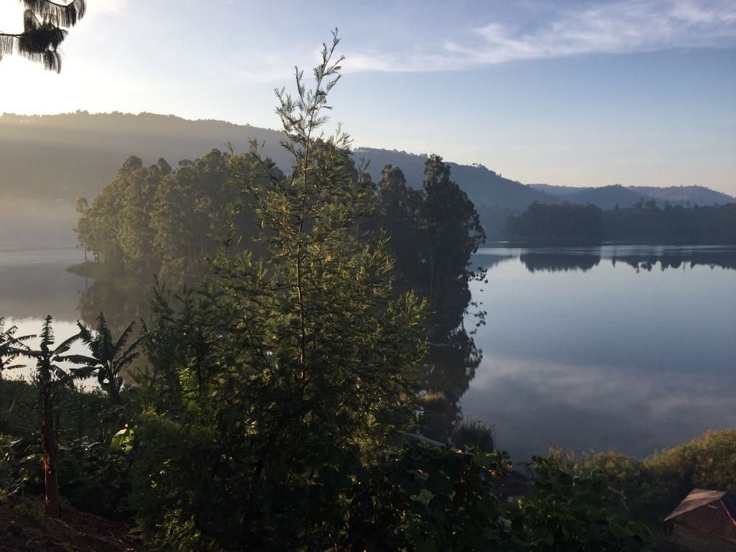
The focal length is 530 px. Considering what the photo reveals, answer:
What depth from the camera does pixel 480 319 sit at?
53719 mm

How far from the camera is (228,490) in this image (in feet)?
15.2

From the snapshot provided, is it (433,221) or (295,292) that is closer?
(295,292)

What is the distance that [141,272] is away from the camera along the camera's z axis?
2623 inches

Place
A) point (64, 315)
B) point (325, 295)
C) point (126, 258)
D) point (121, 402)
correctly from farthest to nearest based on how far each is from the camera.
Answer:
1. point (126, 258)
2. point (64, 315)
3. point (121, 402)
4. point (325, 295)

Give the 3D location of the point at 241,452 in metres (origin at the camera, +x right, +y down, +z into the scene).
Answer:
(-1.17, 1.63, 4.88)

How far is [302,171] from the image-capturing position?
579 centimetres

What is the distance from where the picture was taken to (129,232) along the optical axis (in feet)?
206

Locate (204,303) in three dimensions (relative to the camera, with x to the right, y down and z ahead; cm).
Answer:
(-162, 27, 523)

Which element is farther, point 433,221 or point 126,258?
point 126,258

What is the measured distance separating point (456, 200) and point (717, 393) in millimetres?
30002

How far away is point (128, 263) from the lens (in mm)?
68500

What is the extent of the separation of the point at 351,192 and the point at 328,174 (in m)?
0.44

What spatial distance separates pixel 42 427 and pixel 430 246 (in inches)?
1939

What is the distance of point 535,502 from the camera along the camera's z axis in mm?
4016

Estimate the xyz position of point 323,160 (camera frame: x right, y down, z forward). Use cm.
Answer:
(-48, -126, 577)

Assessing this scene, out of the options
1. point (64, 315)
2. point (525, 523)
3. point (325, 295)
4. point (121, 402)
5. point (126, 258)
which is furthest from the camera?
point (126, 258)

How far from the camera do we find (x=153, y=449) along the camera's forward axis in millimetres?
4555

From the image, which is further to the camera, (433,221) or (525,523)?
(433,221)

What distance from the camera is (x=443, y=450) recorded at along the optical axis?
4496 mm

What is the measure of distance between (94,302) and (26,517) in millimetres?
56918

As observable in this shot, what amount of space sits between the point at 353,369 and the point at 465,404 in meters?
24.8

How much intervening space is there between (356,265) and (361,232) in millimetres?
44432
